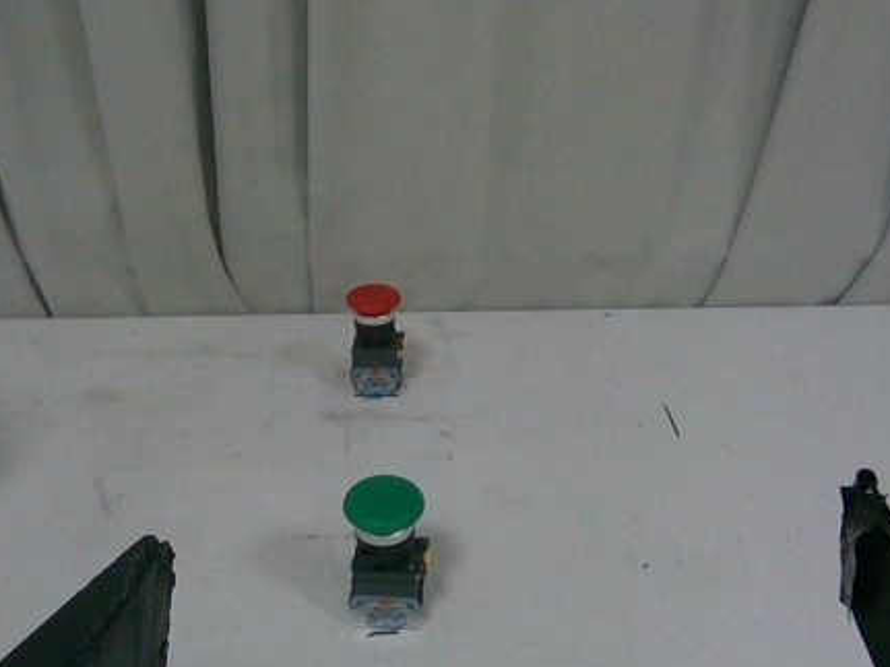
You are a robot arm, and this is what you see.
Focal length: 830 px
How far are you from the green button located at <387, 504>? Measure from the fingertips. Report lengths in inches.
11 in

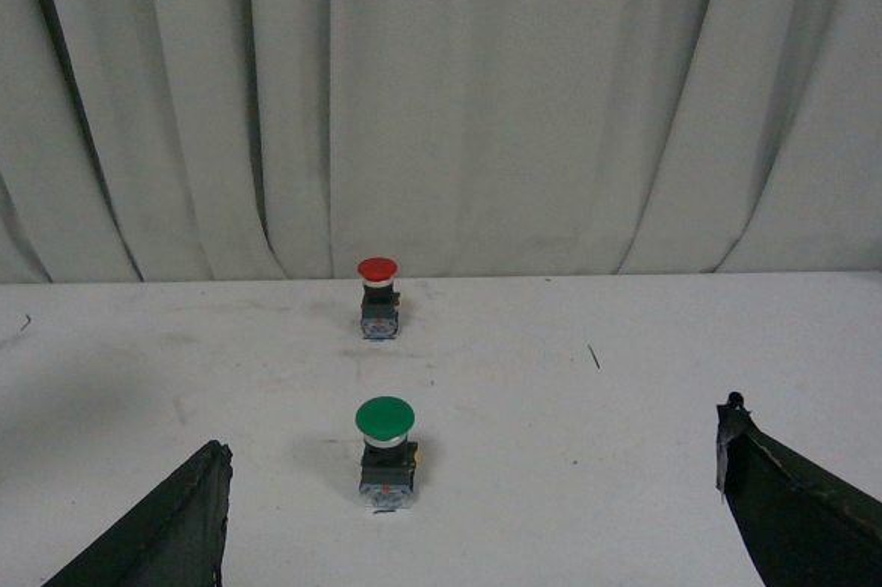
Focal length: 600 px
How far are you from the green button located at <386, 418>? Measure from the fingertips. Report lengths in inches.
11 in

